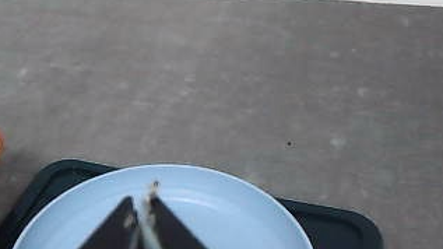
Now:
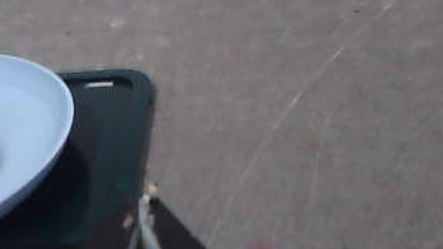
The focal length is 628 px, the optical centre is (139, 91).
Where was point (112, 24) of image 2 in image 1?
[333, 142]
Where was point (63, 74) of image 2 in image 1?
[294, 207]
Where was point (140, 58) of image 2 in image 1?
[364, 194]
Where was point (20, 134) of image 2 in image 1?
out of view
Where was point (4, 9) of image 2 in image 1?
[226, 97]
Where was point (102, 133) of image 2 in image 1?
out of view
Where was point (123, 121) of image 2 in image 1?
out of view
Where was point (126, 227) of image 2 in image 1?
on the gripper
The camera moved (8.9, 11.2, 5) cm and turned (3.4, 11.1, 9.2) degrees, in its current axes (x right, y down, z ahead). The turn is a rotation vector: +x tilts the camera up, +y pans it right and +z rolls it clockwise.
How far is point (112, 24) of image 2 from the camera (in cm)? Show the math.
Match in image 1: (333, 142)
Lens distortion: small
Corrected for the turn = (333, 142) rotated by (-3.4, -11.1, -9.2) degrees = (215, 156)
Disparity in y = 156 − 24 = 132 px
Pixels from centre = 156 − 91 = 65 px
Depth = (focal length × move down − pixels from centre × move ahead) / disparity = (628 × 11.2 − 65 × 5) / 132 = (7033.6 − 325) / 132 = 6708.6 / 132 = 50.8 cm
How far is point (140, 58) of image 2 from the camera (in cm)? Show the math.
Match in image 1: (364, 194)
Lens distortion: small
Corrected for the turn = (364, 194) rotated by (-3.4, -11.1, -9.2) degrees = (252, 200)
Disparity in y = 200 − 58 = 142 px
Pixels from centre = 200 − 91 = 109 px
Depth = (focal length × move down − pixels from centre × move ahead) / disparity = (628 × 11.2 − 109 × 5) / 142 = (7033.6 − 545) / 142 = 6488.6 / 142 = 45.7 cm
